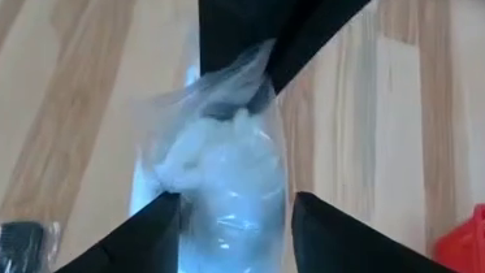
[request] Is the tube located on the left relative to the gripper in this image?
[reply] yes
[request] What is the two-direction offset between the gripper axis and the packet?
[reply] Translate 0.4 centimeters left and 0.6 centimeters up.
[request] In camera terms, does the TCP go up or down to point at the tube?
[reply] In the picture, down.
